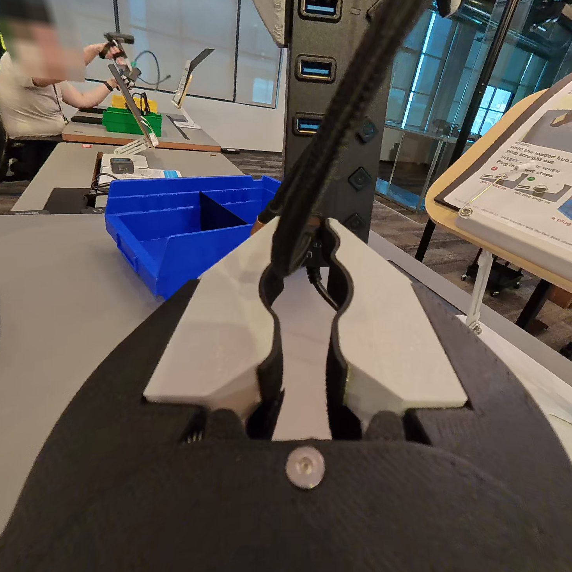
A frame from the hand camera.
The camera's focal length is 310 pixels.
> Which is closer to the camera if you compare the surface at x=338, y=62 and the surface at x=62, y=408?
the surface at x=338, y=62
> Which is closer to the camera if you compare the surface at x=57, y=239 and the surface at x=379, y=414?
the surface at x=379, y=414
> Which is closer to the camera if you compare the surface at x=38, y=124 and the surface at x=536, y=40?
the surface at x=38, y=124
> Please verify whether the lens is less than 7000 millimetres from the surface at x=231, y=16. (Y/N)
Y
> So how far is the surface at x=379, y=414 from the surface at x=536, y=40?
around 5572 millimetres
